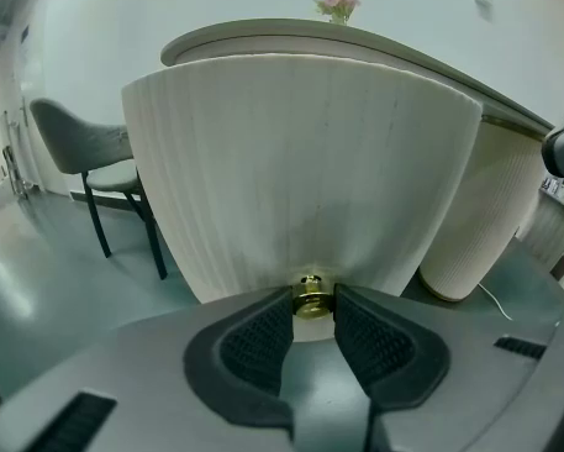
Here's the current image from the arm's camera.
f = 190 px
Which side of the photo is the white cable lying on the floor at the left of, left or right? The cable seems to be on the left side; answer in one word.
Right
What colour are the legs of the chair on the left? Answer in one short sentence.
The chair's legs are black.
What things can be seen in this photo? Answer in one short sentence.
In view are a gripper, a small metal object between its fingers, a large pale panel under a tabletop, a chair, some flowers and a white cable on the floor.
what is distance of the small brass knob @ [311, 298] to the camera
Roughly is fine.
10 cm
Checking: how far is the spot at [438, 293] from my camera right now? Roughly is fine.
63 cm
